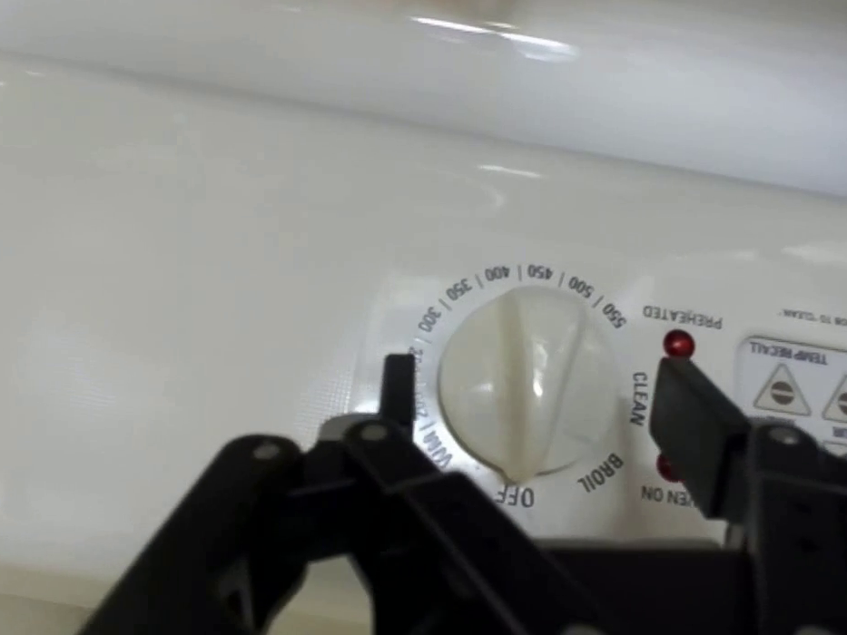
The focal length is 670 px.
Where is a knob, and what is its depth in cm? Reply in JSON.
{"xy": [528, 391], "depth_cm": 18.2}
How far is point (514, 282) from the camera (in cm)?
20.1
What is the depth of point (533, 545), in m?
0.09
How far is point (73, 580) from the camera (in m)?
0.18
